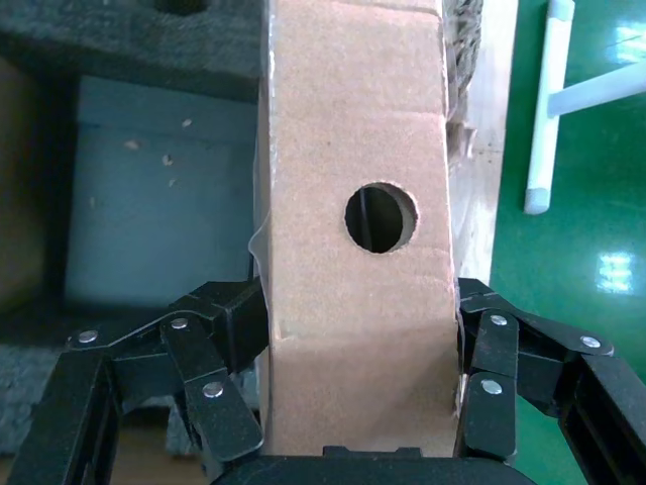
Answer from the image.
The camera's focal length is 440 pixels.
- What's the distance to the point at (388, 63) from the camera position?
- 4.8in.
- Depth difference? the point at (51, 190) vs. the box at pixel (359, 130).
- 10.5in.
- hey which is further back, the point at (485, 91) or the point at (543, 331)
- The point at (485, 91).
